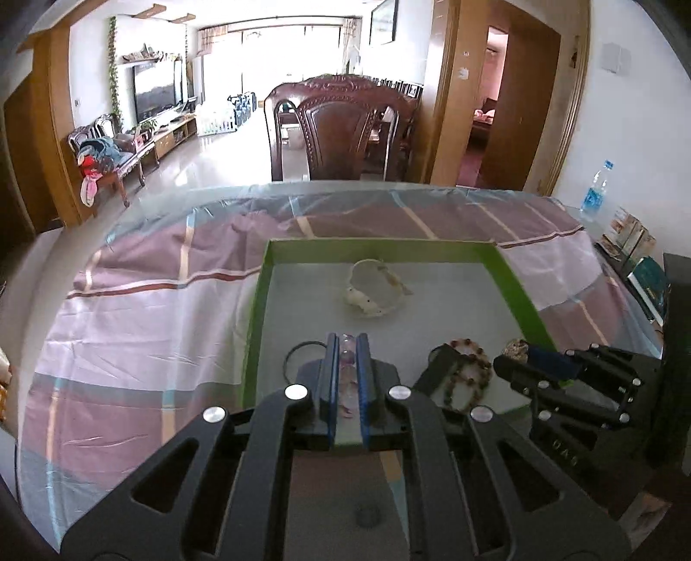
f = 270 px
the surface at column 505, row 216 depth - 0.515 metres
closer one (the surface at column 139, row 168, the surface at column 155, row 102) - the surface at column 139, row 168
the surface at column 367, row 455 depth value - 0.190 metres
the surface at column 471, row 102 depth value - 1.585 metres
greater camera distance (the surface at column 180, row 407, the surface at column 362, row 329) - the surface at column 362, row 329
